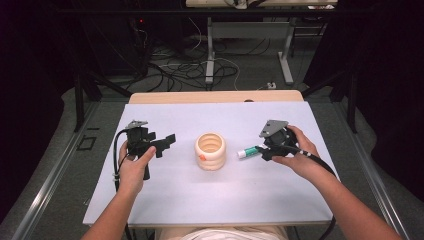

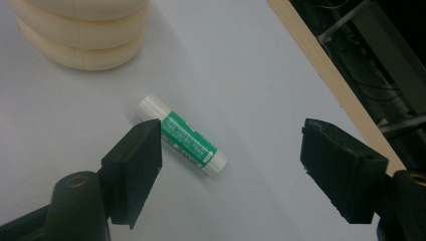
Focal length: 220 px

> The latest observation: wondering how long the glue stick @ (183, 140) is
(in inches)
around 3.8 in
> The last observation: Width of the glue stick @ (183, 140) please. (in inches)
around 0.9 in
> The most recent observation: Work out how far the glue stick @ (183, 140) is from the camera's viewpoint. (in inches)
around 7.8 in
